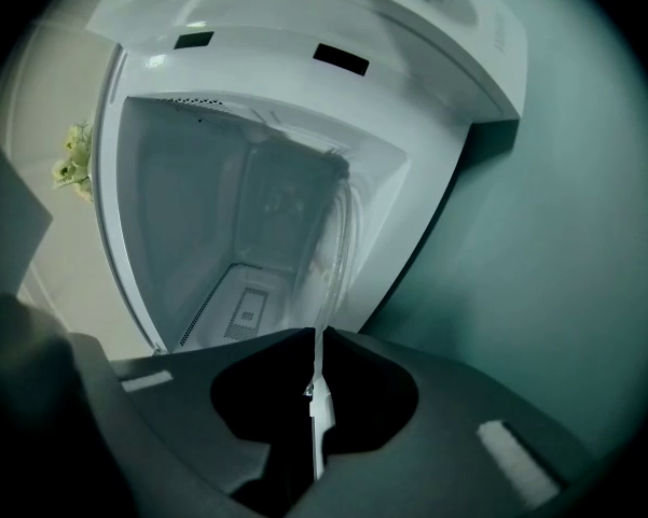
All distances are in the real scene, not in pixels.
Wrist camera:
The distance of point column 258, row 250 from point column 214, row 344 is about 22.6 centimetres.
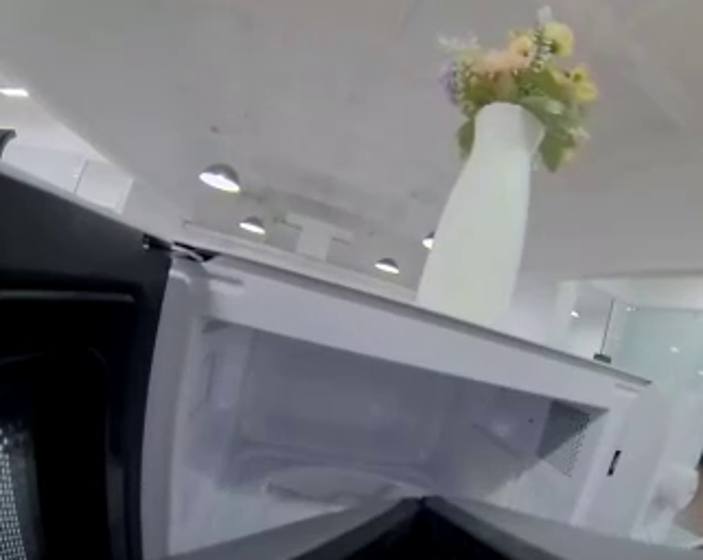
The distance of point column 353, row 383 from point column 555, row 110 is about 39.4 centimetres.
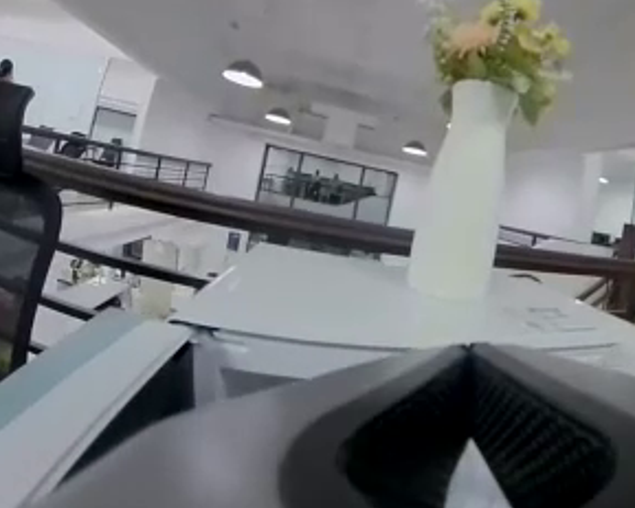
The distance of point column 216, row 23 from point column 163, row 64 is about 109.5 centimetres.
